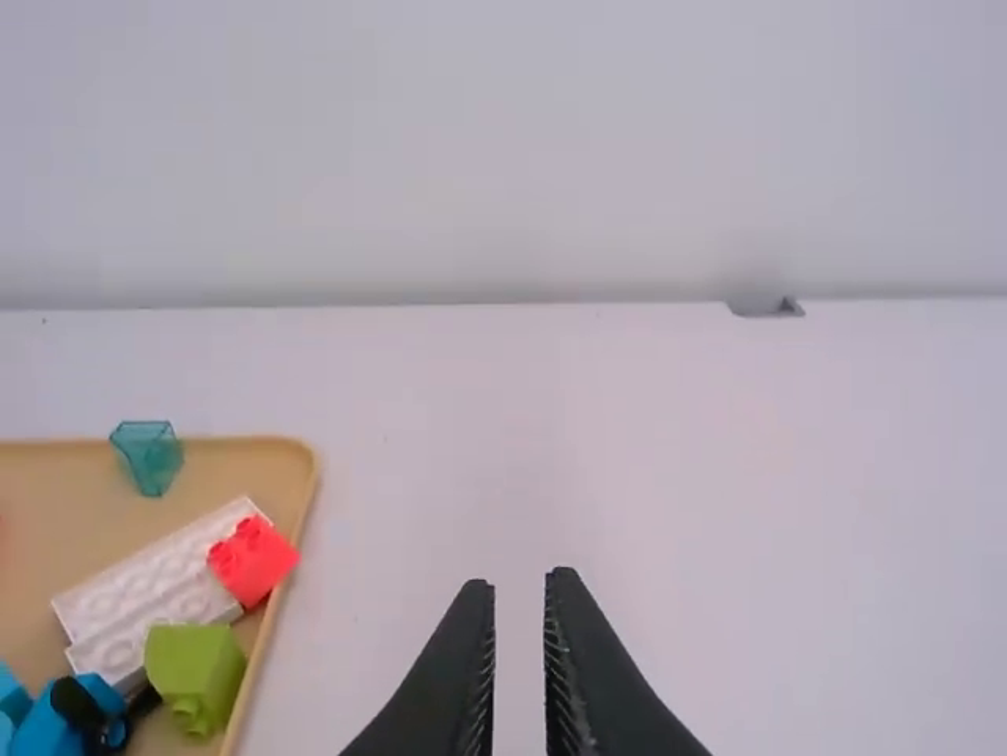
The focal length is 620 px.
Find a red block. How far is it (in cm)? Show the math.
Pixel: (252, 559)
Edges: (224, 587), (279, 532)
Size in the image = √((279 − 224)² + (587 − 532)²) = 78 px
True size ≈ 3.5 cm
Distance from the camera = focal length × true size ÷ size in the image = 620 × 3.5 ÷ 78 = 27.8 cm
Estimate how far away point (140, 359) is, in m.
0.48
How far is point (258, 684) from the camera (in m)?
0.27
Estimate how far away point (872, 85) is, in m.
0.49
